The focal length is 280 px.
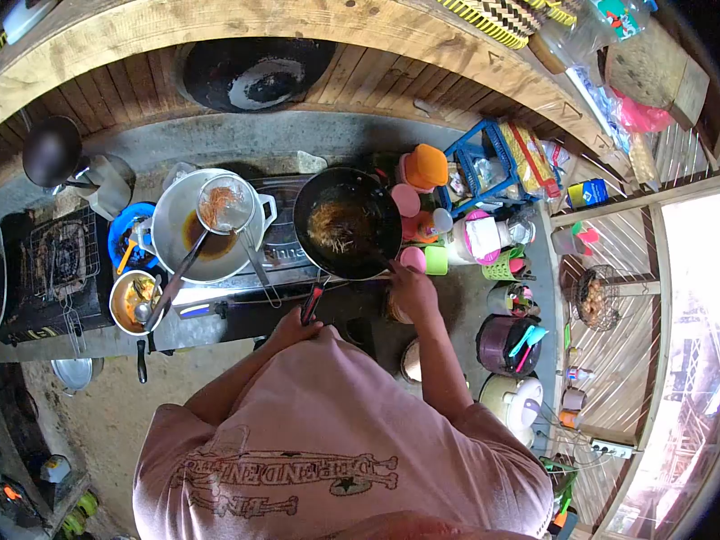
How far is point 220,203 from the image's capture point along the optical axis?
0.61 metres

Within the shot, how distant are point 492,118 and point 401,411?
0.97 meters

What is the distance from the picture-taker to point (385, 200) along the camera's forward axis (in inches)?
31.60

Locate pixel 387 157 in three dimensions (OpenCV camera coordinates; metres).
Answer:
(0.117, -0.458, 1.060)

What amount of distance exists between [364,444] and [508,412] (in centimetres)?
105.1

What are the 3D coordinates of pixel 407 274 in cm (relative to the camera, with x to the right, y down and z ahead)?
(9.9, 0.8, 56.9)

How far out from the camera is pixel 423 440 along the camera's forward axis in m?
0.26

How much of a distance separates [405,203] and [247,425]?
0.85 m

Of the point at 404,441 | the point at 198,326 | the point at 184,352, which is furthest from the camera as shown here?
the point at 184,352

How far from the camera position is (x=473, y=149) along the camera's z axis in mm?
984

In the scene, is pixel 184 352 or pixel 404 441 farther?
pixel 184 352

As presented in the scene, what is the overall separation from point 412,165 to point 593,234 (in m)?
0.89

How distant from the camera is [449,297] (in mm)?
1181

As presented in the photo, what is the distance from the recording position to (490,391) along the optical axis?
110.8cm

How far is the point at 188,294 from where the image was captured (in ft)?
2.15

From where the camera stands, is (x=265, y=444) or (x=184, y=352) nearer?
(x=265, y=444)

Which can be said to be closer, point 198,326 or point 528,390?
point 198,326

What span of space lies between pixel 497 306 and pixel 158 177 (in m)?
1.50

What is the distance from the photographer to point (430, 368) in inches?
19.74

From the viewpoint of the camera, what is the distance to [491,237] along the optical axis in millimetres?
965

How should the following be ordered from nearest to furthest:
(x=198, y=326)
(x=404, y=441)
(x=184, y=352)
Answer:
(x=404, y=441)
(x=198, y=326)
(x=184, y=352)

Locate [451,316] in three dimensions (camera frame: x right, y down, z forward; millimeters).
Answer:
(413, 207, 1181)

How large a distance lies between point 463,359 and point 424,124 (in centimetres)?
99.5
